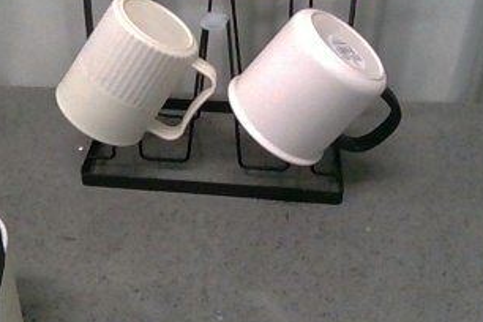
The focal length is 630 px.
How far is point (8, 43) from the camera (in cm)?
69.1
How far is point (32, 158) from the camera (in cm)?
58.7
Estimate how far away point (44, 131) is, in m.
0.623
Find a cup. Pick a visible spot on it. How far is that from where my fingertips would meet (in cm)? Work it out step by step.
Where the fingertips would meet: pixel (247, 232), depth ≈ 10.0 cm
Cup: pixel (114, 90), depth ≈ 47.5 cm
Ahead = object depth − fingertip depth = 47.5 − 10.0 = 37.5 cm
Right of the fingertips ≈ -7.1 cm
Down from the fingertips ≈ -2.3 cm
Distance = √(ahead² + right² + down²) = √(37.5² + (-7.1)² + (-2.3)²) = 38.2 cm
